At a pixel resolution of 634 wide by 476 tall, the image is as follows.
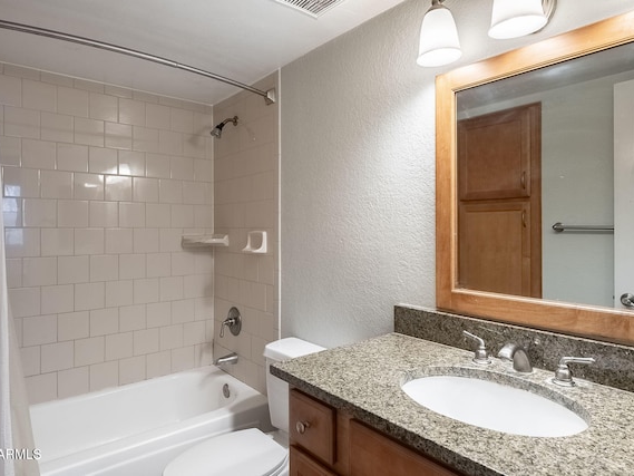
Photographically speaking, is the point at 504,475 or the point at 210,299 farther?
the point at 210,299

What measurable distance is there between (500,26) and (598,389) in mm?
954

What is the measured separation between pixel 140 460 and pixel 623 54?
216cm

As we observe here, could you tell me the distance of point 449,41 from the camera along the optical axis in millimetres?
1139

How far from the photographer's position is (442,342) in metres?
1.26

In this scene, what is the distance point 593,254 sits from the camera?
1.00 m

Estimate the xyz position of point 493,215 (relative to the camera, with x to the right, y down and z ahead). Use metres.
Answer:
(0.56, -0.07, 1.21)

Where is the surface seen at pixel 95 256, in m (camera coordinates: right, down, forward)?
(-1.31, 0.11, 2.23)

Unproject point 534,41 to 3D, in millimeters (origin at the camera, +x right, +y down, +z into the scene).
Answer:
(620, -559, 1078)

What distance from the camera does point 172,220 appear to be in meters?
2.50

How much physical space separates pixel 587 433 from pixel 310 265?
1289 millimetres

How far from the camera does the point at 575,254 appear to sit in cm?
104

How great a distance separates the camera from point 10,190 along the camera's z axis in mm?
1988

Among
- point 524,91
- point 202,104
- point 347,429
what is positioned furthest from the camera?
point 202,104

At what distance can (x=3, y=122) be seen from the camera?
197 cm

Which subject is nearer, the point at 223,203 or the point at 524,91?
the point at 524,91

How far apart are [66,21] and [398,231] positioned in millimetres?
1633

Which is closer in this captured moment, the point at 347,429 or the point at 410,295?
the point at 347,429

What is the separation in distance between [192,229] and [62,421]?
4.25 ft

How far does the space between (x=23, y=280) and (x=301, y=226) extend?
1.52 meters

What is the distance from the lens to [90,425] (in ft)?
7.00

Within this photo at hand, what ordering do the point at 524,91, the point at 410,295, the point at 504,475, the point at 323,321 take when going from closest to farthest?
1. the point at 504,475
2. the point at 524,91
3. the point at 410,295
4. the point at 323,321

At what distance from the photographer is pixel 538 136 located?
1103 millimetres
